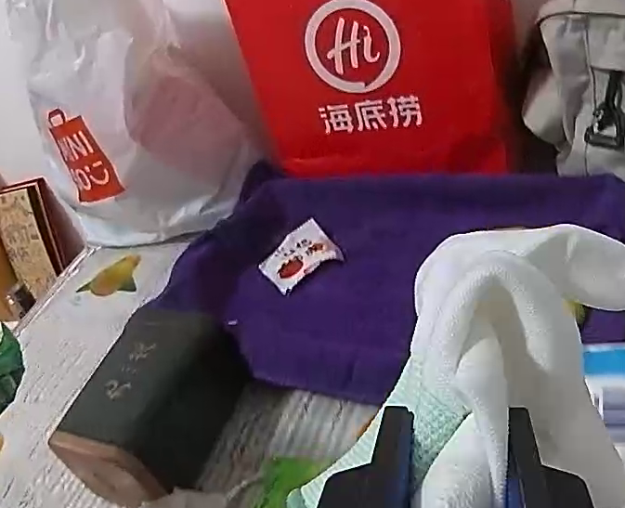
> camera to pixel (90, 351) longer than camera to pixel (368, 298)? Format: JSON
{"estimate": true}
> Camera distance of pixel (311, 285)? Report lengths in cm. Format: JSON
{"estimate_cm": 45.7}
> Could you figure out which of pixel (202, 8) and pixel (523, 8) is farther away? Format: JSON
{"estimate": "pixel (202, 8)"}
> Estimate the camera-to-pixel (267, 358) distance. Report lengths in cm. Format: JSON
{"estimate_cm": 36.0}
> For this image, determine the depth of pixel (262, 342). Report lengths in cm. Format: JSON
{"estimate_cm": 36.7}
